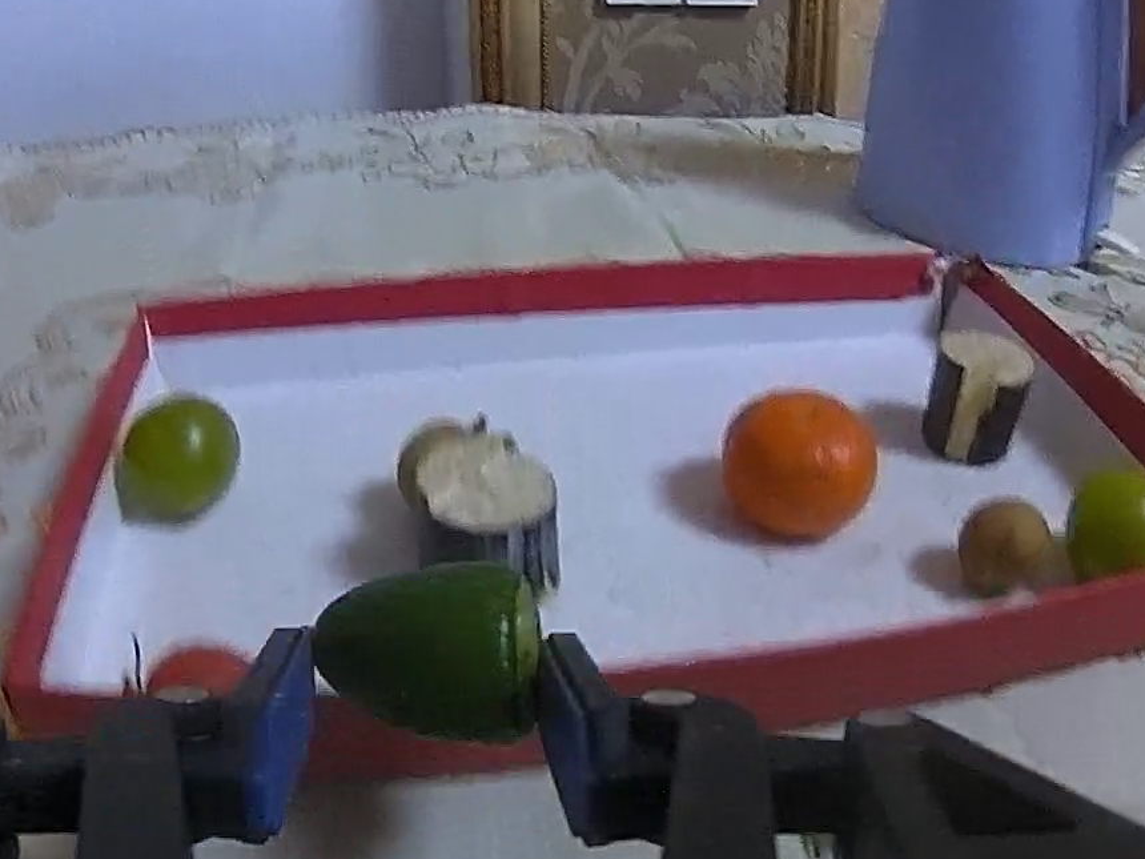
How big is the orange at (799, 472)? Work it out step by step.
Physical size ≈ 4.3 cm
Endpoints: (799, 389), (799, 544)
Size in pixels = 544 − 389 = 155 px
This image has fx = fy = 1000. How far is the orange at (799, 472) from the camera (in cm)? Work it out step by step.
Depth = focal length × physical size ÷ size in pixels = 1000 × 4.3 ÷ 155 = 27.7 cm
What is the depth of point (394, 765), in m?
0.196
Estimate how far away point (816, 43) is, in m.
0.967
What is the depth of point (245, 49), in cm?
94.5
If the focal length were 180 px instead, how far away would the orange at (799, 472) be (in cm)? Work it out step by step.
Depth = focal length × physical size ÷ size in pixels = 180 × 4.3 ÷ 155 = 5.0 cm
